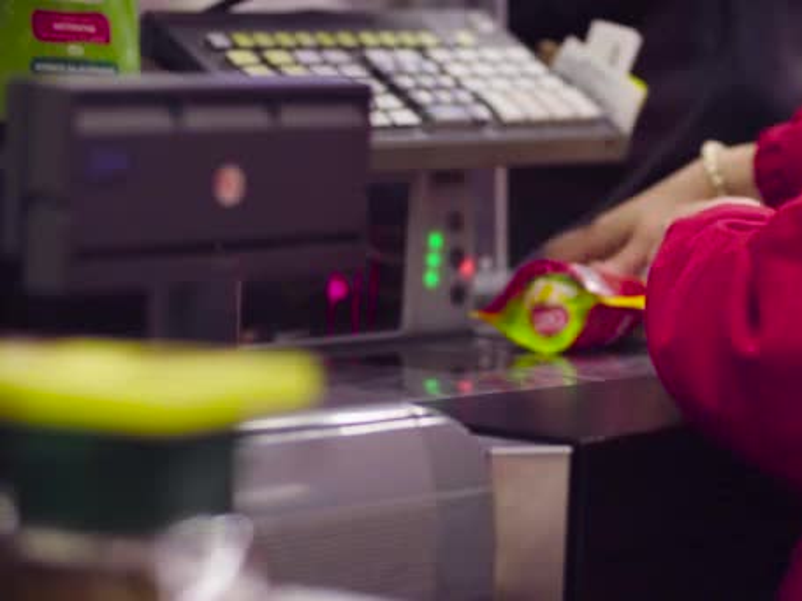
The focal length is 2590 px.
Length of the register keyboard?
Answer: roughly 1.3ft
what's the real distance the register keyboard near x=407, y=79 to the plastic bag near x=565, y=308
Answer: roughly 0.7ft
